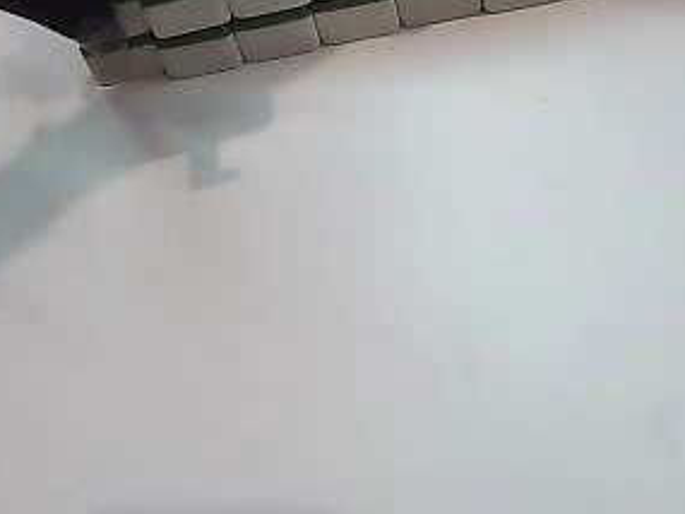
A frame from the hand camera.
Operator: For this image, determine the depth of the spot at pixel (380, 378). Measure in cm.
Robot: It's 33.8 cm away.
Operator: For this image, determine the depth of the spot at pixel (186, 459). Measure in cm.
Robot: It's 33.5 cm away.
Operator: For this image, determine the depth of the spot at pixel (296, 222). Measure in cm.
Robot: It's 38.5 cm away.
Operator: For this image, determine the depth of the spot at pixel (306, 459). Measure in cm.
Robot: It's 32.6 cm away.
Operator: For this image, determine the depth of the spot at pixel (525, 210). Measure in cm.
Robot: It's 36.5 cm away.
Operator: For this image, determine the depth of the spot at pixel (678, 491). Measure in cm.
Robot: It's 29.7 cm away.
